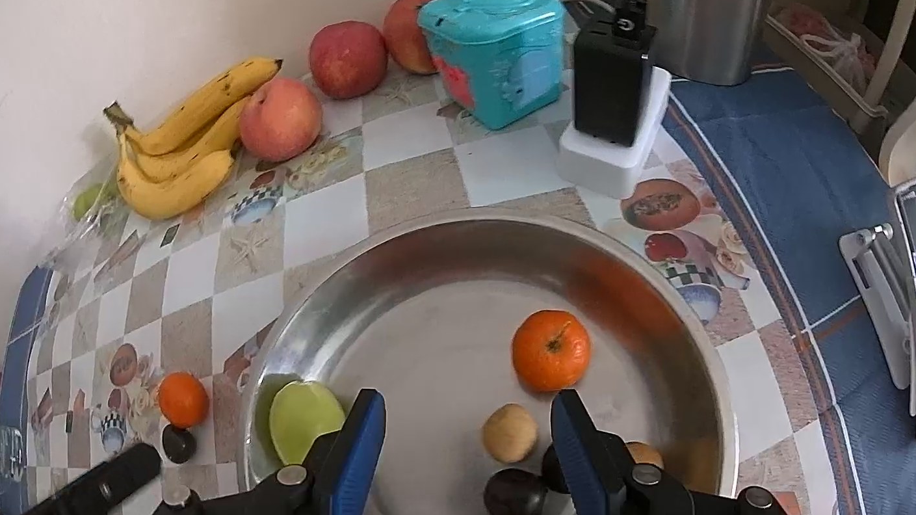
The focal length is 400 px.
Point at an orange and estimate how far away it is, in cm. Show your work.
Position in the image: (551, 341)
Endpoints: (551, 310), (551, 391)
Size in the image = 391 - 310 = 81 px
True size ~ 3.6 cm
Distance from the camera = focal length * true size / size in the image = 400 * 3.6 / 81 = 17.8 cm
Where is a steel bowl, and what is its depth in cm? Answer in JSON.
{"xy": [418, 315], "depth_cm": 21.5}
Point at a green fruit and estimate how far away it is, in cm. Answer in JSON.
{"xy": [305, 411], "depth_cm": 17.2}
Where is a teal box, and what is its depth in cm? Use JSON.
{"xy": [493, 36], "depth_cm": 19.4}
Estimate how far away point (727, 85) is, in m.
0.252
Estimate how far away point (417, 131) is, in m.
0.281
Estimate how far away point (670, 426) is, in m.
0.160
